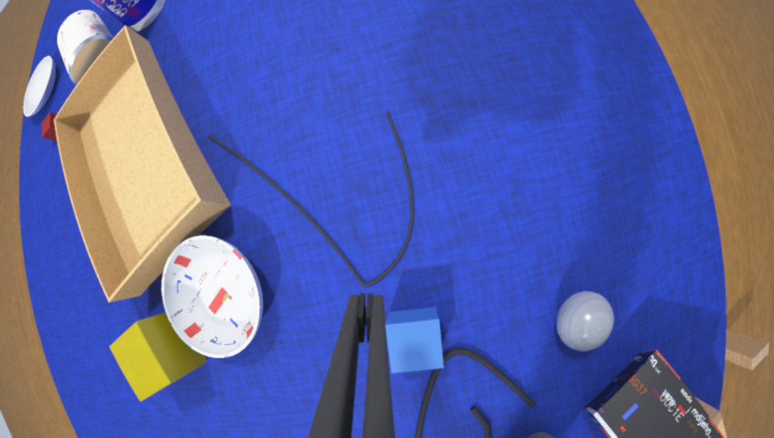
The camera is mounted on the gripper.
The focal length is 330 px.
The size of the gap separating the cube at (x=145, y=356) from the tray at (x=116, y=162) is 3.7 centimetres.
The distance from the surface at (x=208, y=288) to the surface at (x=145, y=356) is 8.8 centimetres.
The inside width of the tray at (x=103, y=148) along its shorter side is 15.0 centimetres.
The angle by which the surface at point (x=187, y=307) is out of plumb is 44°.
